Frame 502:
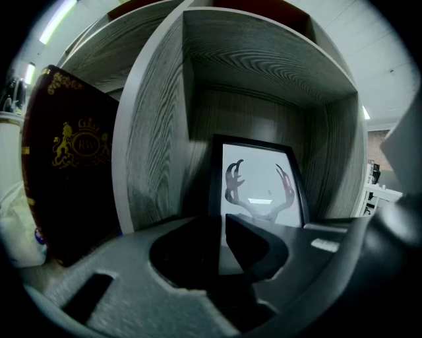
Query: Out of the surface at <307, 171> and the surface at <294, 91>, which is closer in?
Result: surface at <294, 91>
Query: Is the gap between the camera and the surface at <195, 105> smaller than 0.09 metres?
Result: No
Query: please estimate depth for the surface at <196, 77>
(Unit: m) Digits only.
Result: 0.125
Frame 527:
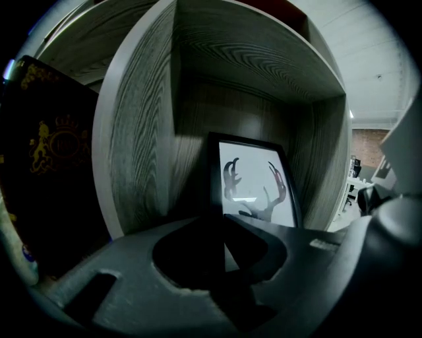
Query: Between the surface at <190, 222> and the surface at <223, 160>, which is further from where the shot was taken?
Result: surface at <223, 160>
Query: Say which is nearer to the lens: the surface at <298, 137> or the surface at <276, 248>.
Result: surface at <276, 248>
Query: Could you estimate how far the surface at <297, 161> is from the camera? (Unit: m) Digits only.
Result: 0.177
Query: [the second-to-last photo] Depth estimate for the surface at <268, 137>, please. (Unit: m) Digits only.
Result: 0.170
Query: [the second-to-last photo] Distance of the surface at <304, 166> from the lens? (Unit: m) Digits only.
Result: 0.172
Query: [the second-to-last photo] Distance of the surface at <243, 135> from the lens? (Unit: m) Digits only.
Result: 0.168
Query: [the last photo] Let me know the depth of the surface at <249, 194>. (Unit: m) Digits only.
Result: 0.122
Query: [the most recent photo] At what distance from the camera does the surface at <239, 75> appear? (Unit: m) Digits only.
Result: 0.117
